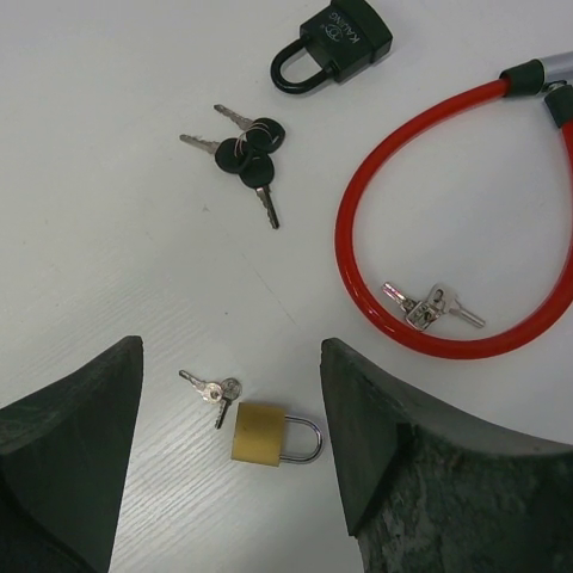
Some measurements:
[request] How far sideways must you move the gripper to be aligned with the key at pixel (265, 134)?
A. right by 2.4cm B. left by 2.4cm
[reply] A. right by 2.4cm
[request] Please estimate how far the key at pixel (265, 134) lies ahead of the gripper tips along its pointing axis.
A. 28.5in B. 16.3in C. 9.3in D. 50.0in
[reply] C. 9.3in
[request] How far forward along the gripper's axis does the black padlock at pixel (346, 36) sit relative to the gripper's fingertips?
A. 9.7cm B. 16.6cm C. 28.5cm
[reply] C. 28.5cm
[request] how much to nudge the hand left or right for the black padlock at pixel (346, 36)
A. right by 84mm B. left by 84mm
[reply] A. right by 84mm
